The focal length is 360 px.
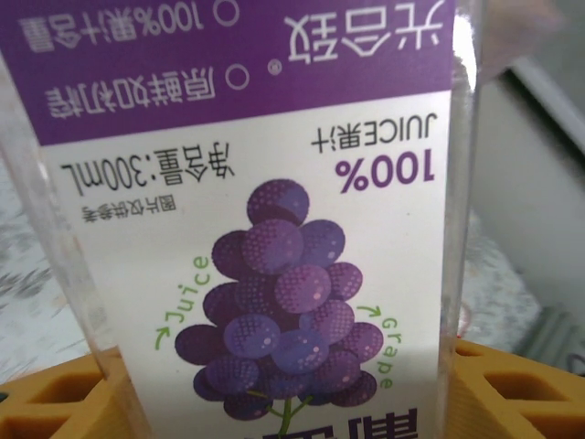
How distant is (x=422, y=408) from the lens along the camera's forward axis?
6.8 cm

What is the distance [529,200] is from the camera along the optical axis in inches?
29.91

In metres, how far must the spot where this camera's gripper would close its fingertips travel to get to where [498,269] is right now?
0.693

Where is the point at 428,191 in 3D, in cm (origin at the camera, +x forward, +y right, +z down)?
(5.3, 2.1, -0.4)

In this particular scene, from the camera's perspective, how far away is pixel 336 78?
0.150 ft

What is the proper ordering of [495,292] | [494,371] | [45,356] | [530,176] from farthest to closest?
[530,176]
[495,292]
[45,356]
[494,371]

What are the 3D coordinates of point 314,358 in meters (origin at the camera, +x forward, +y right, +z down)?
(0.060, 0.004, 0.023)

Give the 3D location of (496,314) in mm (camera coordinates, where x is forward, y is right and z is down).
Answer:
(594, 346, 157)

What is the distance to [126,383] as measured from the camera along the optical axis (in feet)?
0.201

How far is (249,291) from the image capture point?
0.055m

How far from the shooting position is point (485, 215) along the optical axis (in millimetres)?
835

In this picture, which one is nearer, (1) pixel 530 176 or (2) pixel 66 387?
(2) pixel 66 387

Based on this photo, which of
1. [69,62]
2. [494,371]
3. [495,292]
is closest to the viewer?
[69,62]

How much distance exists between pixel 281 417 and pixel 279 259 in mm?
31

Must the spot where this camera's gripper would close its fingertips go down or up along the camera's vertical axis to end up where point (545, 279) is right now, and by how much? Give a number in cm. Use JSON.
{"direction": "down", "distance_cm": 9.5}

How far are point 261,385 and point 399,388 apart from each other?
25 millimetres

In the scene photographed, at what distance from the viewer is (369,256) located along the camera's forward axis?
55mm

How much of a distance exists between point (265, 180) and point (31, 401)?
0.193ft

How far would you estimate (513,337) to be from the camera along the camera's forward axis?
58.7 centimetres

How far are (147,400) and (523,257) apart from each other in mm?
920

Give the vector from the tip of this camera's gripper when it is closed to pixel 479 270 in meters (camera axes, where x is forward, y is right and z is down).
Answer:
(0.538, 0.335, 0.054)

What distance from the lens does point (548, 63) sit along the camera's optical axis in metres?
0.662

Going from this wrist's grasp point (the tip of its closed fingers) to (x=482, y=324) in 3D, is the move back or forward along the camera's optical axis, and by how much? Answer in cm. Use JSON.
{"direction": "forward", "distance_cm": 46.9}

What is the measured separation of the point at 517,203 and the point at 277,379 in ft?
2.875

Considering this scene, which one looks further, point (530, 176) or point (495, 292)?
point (530, 176)

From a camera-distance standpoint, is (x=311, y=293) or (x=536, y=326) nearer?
(x=311, y=293)

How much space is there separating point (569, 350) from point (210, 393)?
81.6 cm
